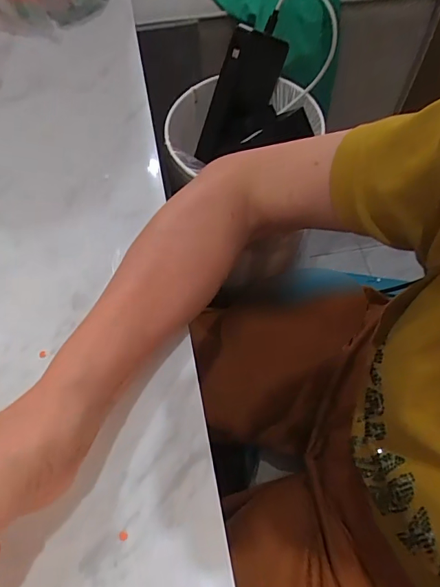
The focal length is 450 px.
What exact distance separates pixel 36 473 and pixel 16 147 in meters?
0.322

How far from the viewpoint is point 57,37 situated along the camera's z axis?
48.7cm

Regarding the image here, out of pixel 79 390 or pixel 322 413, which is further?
pixel 322 413

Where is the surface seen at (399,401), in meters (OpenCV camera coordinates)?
(0.122, 0.073, 0.304)

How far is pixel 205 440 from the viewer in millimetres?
303

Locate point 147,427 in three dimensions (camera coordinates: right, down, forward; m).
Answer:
(-0.049, 0.091, 0.305)

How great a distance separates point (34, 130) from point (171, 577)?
396 millimetres

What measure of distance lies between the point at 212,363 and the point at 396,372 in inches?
10.16

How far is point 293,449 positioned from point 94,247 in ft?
1.087

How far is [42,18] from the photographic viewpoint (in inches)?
18.84

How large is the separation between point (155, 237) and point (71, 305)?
9.4 cm

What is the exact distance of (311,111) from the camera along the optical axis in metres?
0.473

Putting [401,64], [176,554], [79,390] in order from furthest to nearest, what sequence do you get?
[401,64], [176,554], [79,390]

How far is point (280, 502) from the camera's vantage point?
1.673ft

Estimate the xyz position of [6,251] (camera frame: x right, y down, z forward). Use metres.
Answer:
(-0.175, -0.035, 0.366)

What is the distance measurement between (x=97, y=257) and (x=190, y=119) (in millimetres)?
233

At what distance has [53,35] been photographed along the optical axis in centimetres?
48.6

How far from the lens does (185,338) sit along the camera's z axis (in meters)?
0.338

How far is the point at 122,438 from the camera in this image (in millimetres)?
301

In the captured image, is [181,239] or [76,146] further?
[76,146]

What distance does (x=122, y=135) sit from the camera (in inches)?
16.94

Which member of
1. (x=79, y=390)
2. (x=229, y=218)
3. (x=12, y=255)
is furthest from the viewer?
(x=12, y=255)

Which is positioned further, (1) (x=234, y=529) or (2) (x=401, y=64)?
(2) (x=401, y=64)
